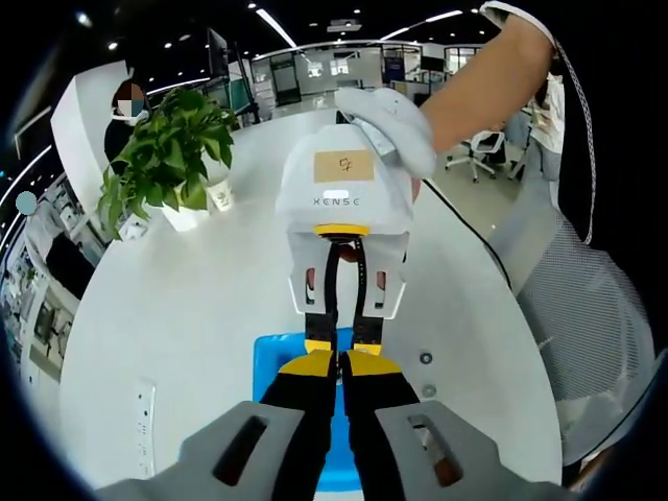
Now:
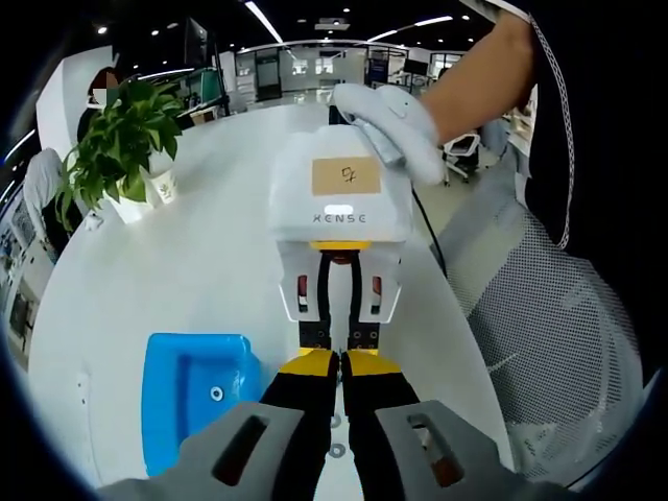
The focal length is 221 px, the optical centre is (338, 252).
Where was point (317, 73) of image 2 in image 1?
[333, 75]
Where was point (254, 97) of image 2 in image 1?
[274, 102]
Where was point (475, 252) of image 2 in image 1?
[519, 250]
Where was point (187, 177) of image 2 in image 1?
[239, 186]
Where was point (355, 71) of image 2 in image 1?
[371, 70]
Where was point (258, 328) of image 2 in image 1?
hidden
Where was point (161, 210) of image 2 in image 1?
[217, 217]
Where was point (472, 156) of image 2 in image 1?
[498, 152]
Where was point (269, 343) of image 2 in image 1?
hidden
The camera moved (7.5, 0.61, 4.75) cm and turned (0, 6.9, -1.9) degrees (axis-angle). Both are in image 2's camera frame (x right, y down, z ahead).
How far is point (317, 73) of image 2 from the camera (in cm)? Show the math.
In image 1: (333, 75)
Lens distortion: too large to triangulate
Depth by eye ≈ 394.5 cm
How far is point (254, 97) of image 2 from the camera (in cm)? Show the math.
In image 1: (274, 102)
Lens distortion: too large to triangulate
Depth by eye ≈ 407.5 cm
